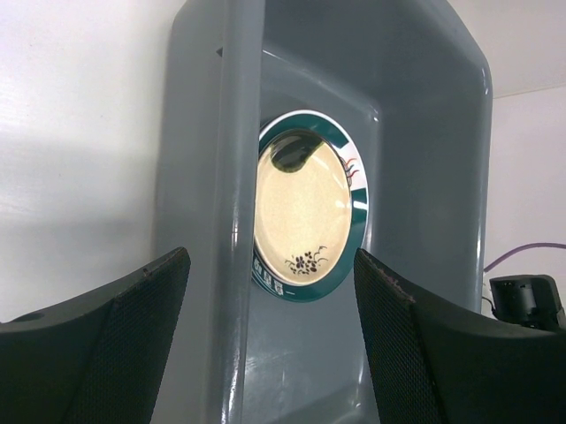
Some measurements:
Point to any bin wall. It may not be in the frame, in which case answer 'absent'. (x=212, y=177)
